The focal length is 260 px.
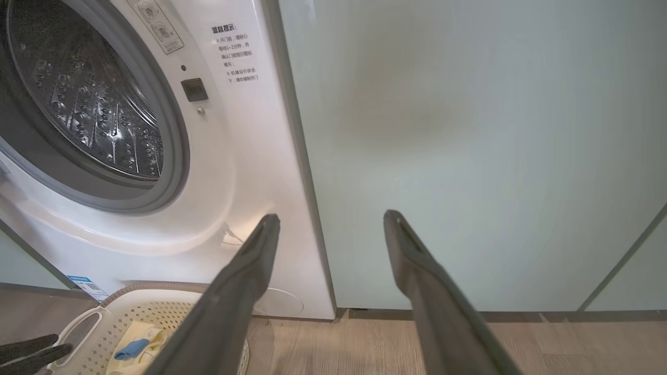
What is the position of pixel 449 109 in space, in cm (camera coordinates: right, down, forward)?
(10.9, -7.2, 23.5)

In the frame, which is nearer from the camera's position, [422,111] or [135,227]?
[422,111]

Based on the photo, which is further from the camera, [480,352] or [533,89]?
[533,89]

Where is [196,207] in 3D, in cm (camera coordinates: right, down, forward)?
(-20.0, 3.1, 37.2)

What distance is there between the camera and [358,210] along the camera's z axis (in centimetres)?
32.0

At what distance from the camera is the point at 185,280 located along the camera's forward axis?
473mm

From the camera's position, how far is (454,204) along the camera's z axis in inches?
11.89

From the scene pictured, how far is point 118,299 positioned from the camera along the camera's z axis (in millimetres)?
471

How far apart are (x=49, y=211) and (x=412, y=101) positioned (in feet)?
1.984

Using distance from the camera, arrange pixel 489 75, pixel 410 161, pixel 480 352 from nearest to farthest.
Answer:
pixel 480 352 → pixel 489 75 → pixel 410 161

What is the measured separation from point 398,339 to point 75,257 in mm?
650

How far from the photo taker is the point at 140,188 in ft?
1.266

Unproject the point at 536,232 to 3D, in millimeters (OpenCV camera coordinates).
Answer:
(260, 59, 317)

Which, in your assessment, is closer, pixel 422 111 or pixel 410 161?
pixel 422 111

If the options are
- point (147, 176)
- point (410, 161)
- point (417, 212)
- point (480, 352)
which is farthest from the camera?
point (147, 176)

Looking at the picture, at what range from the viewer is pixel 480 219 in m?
0.312

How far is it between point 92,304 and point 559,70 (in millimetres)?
1032

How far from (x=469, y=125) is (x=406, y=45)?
0.098 m

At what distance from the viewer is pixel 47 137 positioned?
38.4 centimetres

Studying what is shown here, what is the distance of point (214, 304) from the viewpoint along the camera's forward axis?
0.211 ft

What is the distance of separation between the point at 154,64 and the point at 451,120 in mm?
299

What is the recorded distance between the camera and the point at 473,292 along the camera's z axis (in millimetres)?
405

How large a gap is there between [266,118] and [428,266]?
0.731 feet
